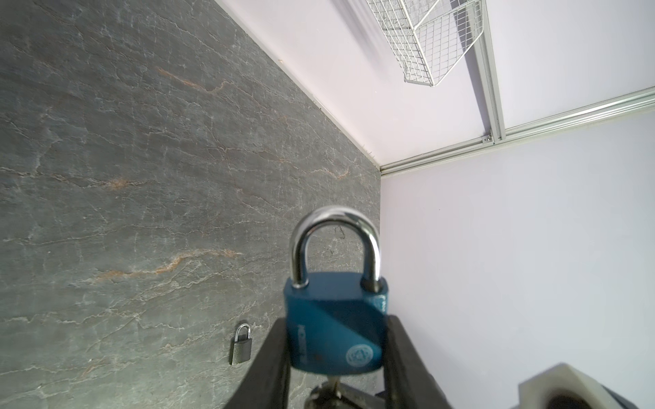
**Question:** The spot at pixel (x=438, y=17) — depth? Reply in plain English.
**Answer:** The estimated depth of the spot at pixel (x=438, y=17) from the camera is 44.1 centimeters.

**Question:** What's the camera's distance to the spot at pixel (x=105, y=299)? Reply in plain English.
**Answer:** The spot at pixel (x=105, y=299) is at a depth of 25.6 centimeters.

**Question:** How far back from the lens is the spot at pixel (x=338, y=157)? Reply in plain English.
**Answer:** In this image, the depth of the spot at pixel (x=338, y=157) is roughly 67.4 centimeters.

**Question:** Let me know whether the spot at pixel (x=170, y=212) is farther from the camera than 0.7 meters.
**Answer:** no

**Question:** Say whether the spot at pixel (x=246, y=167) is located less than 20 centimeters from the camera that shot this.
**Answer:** no

